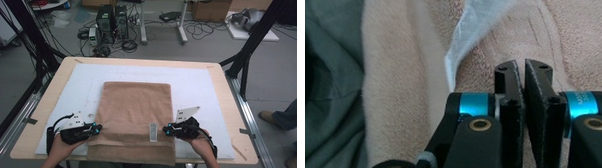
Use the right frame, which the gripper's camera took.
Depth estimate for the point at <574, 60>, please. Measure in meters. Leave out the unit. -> 0.169
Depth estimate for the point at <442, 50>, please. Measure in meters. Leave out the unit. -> 0.173
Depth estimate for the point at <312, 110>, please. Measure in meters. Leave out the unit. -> 0.290
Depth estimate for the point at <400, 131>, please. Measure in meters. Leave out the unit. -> 0.157
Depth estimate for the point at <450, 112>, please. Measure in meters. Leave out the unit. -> 0.084
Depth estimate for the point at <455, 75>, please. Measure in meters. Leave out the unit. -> 0.162
